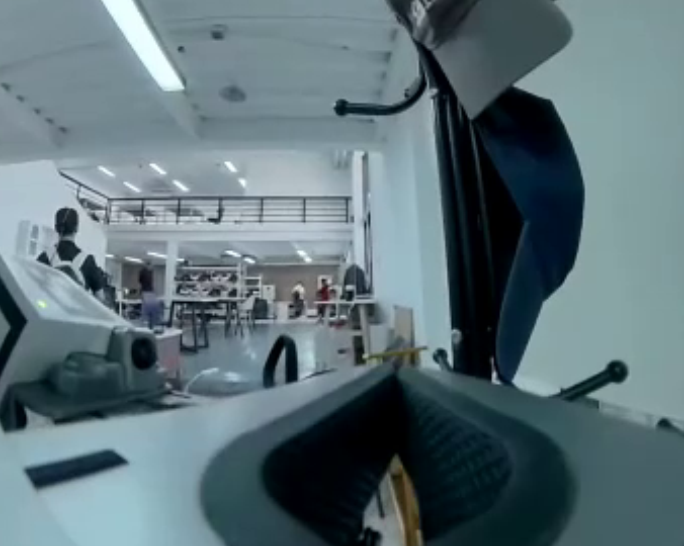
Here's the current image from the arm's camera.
**I'd like the distance from the camera to point (488, 37). Give it in meters.**
0.16 meters

**What margin of depth does point (359, 340) have over point (484, 286) in meters?**
2.70 meters

**Can you tell how far point (432, 176) is from the camera in meters?**
1.82 meters

**What's the camera's distance to point (132, 148) in meters?**
2.80 meters

